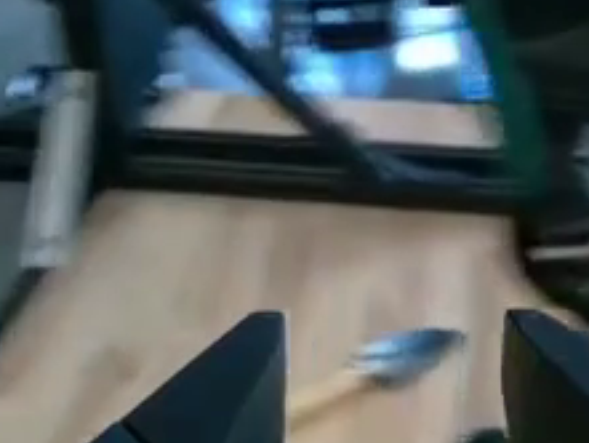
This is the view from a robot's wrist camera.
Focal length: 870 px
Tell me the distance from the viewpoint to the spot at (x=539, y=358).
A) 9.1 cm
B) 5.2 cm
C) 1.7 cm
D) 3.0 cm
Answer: A
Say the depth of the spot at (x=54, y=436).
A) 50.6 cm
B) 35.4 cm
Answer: A
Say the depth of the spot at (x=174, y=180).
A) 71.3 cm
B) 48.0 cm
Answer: A
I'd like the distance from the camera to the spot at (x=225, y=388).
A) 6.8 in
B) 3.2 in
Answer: B
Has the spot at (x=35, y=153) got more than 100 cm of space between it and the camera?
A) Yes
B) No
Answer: B
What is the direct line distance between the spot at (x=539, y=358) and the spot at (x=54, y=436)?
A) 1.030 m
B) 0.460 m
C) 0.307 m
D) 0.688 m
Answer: B
